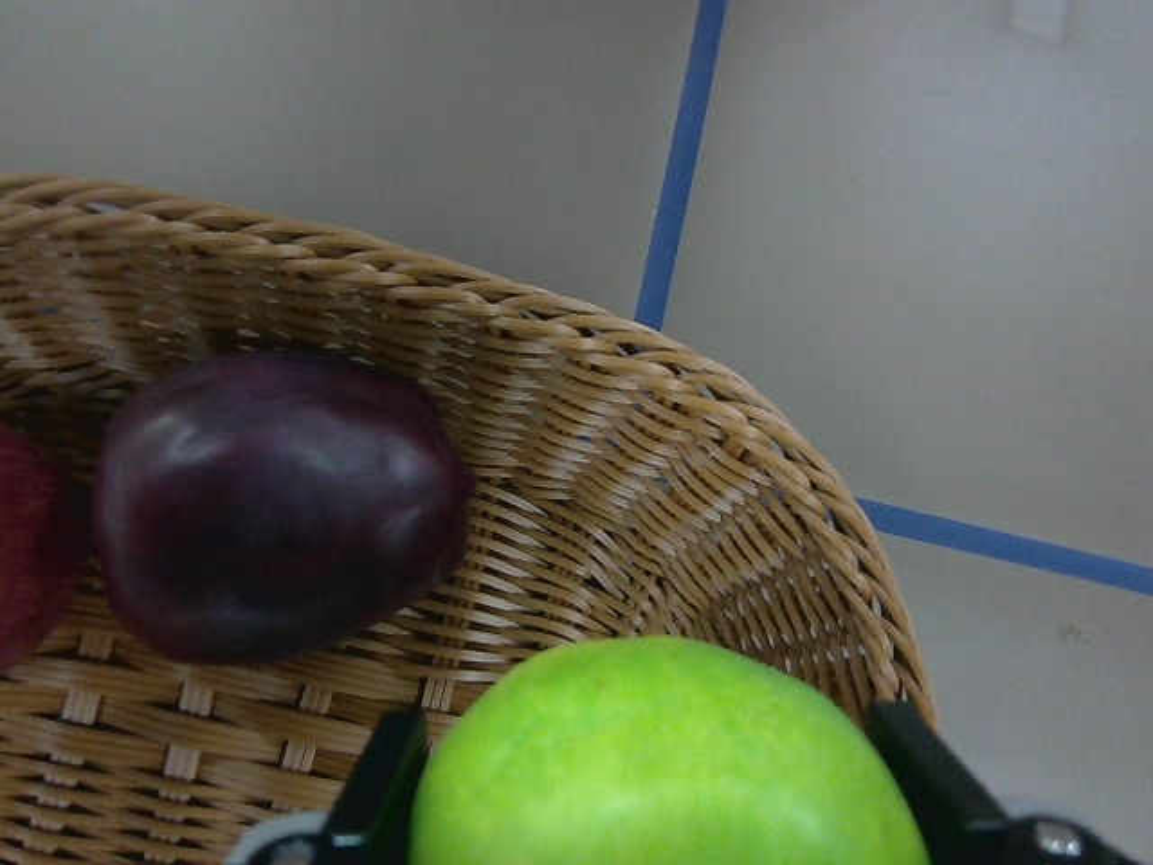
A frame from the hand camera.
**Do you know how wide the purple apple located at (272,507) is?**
3.6 inches.

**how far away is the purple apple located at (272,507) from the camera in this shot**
7.4 inches.

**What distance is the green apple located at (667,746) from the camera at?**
4.9 inches.

